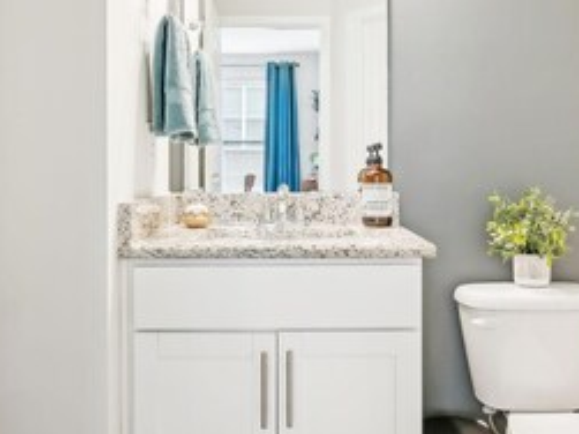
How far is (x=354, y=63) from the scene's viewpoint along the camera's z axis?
7.11 ft

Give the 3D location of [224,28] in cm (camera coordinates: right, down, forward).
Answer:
(-20, -60, 215)

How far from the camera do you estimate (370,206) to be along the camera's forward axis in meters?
2.07

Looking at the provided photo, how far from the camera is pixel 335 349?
1.66 meters

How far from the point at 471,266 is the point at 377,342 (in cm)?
68

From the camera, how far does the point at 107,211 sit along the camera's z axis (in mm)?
1500

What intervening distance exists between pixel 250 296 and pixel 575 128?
1239mm

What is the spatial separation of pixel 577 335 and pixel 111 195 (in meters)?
1.34

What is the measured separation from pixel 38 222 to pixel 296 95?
3.19 ft

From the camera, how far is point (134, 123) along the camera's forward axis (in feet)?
5.82

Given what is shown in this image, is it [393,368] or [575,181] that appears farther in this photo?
[575,181]

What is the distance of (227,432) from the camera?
166 cm

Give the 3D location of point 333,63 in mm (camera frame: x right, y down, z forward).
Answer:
(143, -496, 2169)

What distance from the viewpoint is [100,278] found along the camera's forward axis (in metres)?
1.50

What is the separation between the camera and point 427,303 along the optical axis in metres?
2.21

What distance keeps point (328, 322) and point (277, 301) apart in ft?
0.43

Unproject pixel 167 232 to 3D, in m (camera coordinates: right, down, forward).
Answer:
(-0.35, 0.04, 1.98)

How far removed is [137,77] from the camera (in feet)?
5.83

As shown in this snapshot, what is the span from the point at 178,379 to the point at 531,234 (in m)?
1.12

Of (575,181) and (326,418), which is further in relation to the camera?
(575,181)

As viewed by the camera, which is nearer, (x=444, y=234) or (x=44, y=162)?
(x=44, y=162)
